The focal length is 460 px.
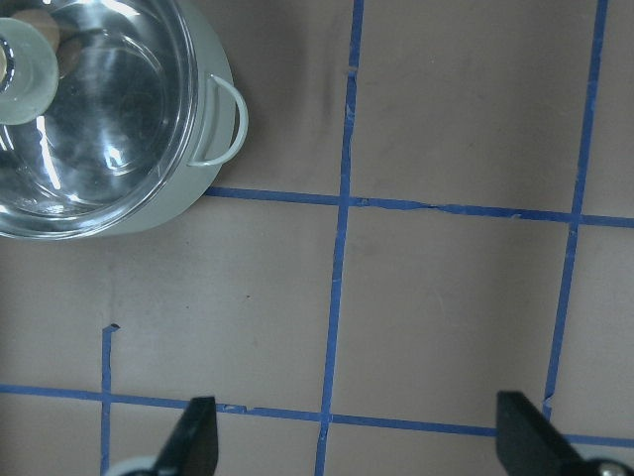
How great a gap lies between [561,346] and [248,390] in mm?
335

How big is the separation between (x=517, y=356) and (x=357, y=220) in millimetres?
222

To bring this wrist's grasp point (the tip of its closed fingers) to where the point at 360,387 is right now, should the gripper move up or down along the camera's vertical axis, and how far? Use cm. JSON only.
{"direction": "down", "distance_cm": 10.3}

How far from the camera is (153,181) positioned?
349 millimetres

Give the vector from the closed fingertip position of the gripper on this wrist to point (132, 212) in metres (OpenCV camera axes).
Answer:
(-0.153, -0.077, 0.189)

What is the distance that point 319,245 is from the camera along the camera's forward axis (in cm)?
48.0

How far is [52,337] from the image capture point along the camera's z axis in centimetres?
50.7

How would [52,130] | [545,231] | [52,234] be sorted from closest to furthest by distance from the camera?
[52,234], [52,130], [545,231]

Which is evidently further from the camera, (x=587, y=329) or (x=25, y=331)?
(x=25, y=331)

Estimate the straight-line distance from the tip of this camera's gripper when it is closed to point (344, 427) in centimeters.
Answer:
37.4

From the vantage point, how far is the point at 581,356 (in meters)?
0.481

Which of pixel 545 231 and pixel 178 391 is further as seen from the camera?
pixel 178 391

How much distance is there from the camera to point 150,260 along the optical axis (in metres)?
0.491

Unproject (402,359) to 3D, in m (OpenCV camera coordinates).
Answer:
(0.089, 0.129, 0.491)

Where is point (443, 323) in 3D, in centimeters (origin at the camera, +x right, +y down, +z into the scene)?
(13.0, 9.0, 48.4)

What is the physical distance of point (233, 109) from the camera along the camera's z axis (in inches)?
15.67

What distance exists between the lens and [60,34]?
41.4 centimetres

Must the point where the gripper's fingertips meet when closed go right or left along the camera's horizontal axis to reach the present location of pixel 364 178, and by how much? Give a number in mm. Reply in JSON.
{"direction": "right", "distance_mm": 34}

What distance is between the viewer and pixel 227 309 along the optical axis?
49.3cm

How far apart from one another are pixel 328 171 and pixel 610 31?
304 millimetres

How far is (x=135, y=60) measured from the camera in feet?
1.393

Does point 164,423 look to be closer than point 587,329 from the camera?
No

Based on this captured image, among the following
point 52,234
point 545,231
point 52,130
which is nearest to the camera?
point 52,234

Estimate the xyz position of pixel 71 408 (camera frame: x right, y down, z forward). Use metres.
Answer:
(-0.278, 0.191, 0.516)

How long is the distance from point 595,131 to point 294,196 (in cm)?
30.5

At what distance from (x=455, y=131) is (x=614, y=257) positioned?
208mm

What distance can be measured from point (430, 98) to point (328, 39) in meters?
0.117
